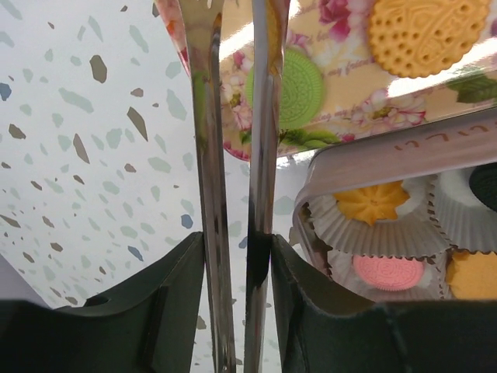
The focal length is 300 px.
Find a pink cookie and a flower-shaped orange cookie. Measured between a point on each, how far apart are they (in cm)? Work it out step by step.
Pink cookie: pixel (390, 275), depth ≈ 20.5 cm
Flower-shaped orange cookie: pixel (371, 203), depth ≈ 17.7 cm
Difference across the image ≈ 5.6 cm
Depth difference = 20.5 - 17.7 = 2.8 cm
Total distance = √(difference across the image² + depth difference²) = √(5.6² + 2.8²) = 6.3 cm
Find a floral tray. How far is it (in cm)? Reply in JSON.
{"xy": [368, 101], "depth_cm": 16.6}
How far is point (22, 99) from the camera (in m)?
0.255
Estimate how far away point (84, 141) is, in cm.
25.6
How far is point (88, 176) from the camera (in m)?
0.277
